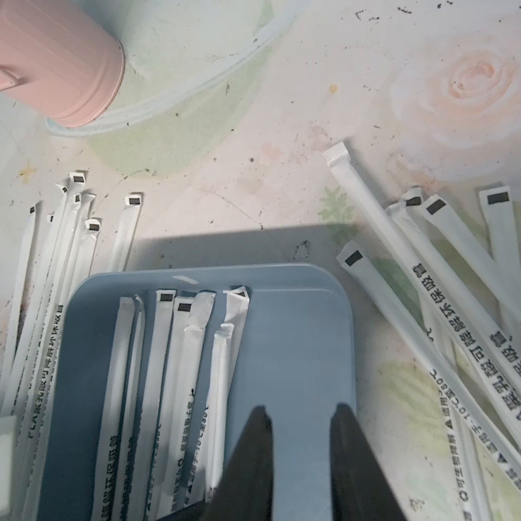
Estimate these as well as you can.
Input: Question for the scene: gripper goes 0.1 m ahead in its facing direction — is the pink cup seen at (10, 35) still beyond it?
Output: Yes
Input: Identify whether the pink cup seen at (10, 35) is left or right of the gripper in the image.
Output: Left
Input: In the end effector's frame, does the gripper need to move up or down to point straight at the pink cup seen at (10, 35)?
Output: Up
